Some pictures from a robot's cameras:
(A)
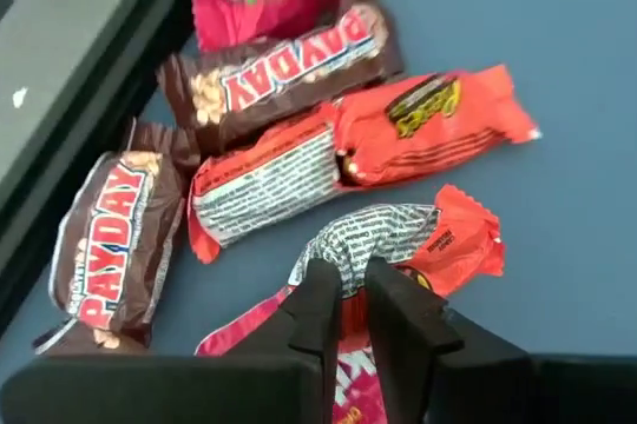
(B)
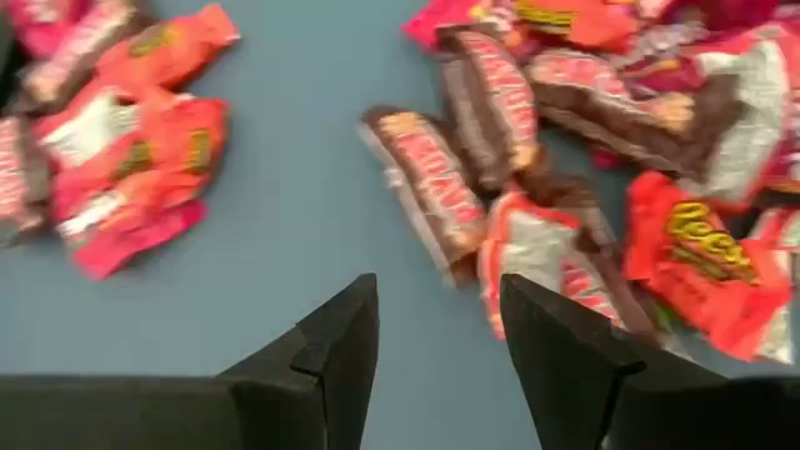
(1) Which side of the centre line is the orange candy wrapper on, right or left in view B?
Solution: Left.
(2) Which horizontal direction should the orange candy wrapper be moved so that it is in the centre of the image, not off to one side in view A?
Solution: Left.
